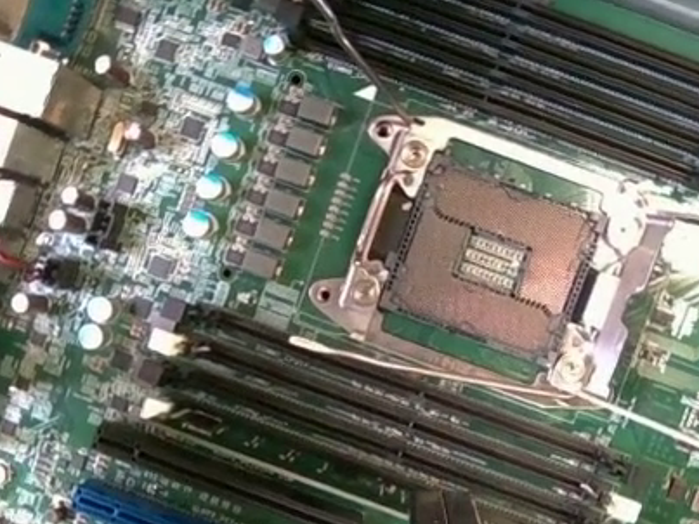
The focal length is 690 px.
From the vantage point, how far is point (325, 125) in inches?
8.74

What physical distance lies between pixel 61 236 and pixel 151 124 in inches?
1.87

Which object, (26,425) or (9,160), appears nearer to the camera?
(9,160)

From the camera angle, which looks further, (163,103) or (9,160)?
(163,103)

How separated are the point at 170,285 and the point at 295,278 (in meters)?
0.041

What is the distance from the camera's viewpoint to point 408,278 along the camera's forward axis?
0.218 meters

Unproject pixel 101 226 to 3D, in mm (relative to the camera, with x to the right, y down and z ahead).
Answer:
(-78, -11, 221)

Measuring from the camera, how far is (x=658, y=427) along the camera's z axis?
211 mm

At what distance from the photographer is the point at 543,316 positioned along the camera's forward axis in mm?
214

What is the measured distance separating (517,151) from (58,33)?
152mm

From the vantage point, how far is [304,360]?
217mm

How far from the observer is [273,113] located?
0.746 feet

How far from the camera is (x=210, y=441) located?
0.724 feet

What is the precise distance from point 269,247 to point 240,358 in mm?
37

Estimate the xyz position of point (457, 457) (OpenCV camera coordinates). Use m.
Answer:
(0.035, 0.063, 0.214)

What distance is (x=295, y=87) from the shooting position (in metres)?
0.227

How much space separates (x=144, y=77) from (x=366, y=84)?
7.3cm

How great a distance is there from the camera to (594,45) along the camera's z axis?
217 mm

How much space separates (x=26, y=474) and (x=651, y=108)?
0.238 m

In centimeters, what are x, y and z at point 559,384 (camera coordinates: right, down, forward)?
(6.6, 3.8, 20.9)
